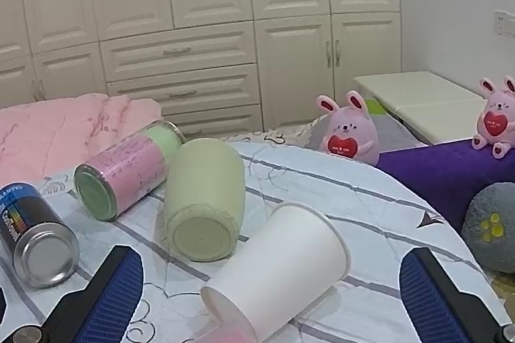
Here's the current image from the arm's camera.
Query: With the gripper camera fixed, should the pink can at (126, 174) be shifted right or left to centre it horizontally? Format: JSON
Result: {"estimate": "right"}
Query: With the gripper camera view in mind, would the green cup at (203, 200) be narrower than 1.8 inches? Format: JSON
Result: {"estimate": false}
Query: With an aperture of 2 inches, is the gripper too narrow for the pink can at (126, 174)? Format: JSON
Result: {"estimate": true}
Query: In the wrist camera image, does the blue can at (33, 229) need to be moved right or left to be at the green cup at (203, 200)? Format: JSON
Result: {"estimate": "right"}
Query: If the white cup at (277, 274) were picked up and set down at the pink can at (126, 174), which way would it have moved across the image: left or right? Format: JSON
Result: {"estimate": "left"}
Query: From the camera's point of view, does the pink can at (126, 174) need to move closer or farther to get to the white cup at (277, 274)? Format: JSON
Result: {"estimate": "closer"}
